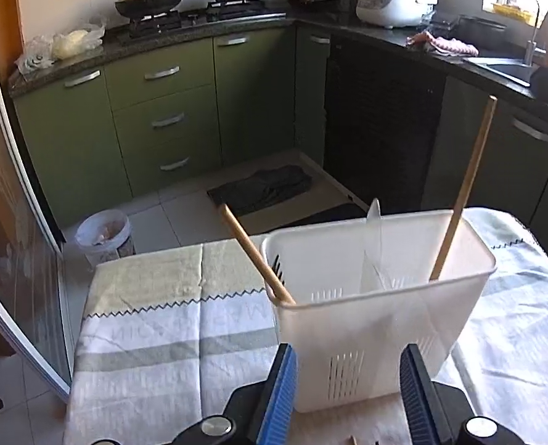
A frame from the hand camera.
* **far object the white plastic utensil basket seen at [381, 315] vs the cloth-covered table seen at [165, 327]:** cloth-covered table
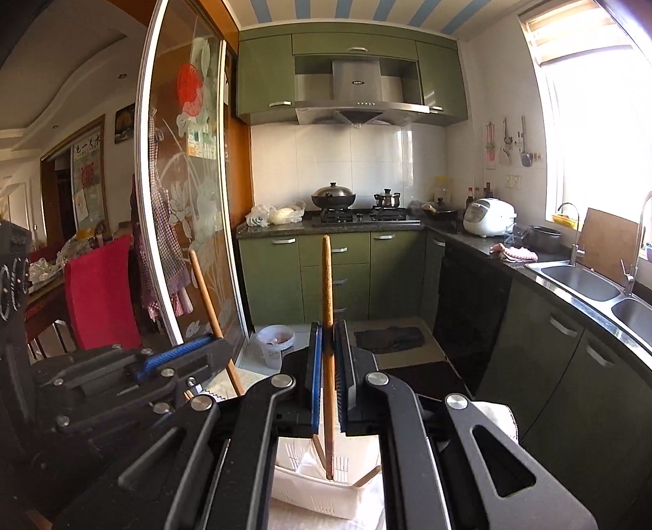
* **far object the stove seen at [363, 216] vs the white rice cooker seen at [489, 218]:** stove
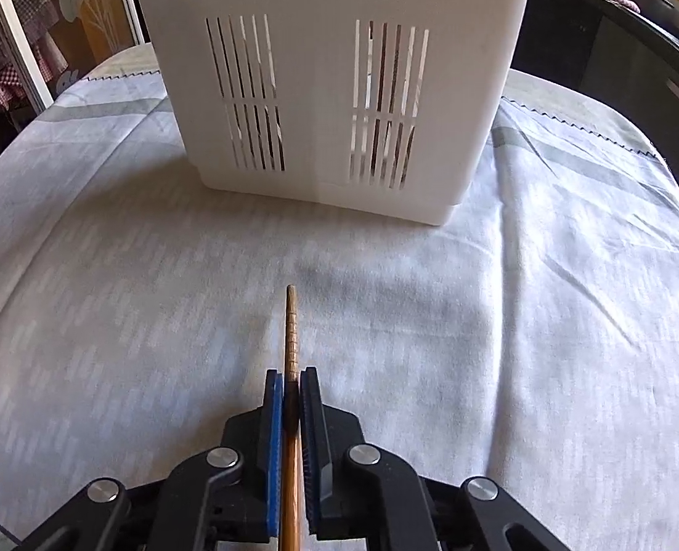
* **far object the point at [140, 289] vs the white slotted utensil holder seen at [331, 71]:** point at [140, 289]
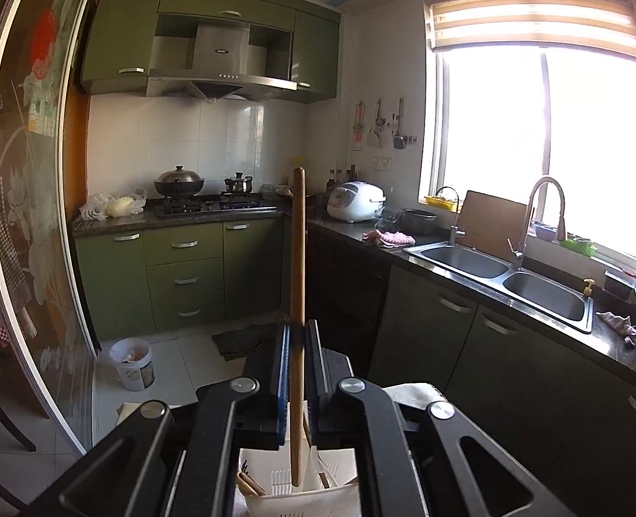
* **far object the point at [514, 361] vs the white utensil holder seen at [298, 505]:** point at [514, 361]
